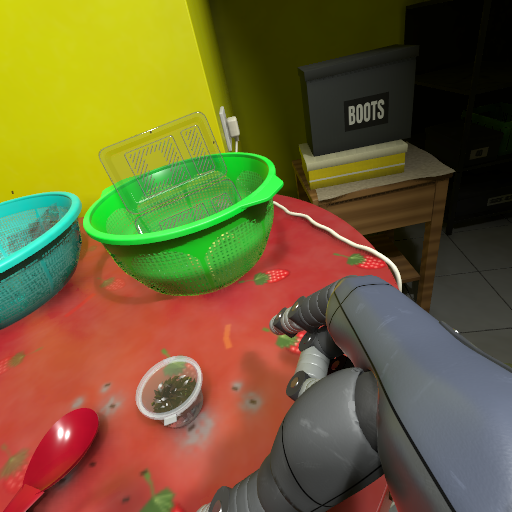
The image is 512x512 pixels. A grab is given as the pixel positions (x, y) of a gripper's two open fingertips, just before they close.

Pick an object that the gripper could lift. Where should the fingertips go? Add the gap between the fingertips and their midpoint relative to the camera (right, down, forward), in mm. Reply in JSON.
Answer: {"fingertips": [[309, 231], [324, 223]], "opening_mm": 27, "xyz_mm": [86, -41, 443]}

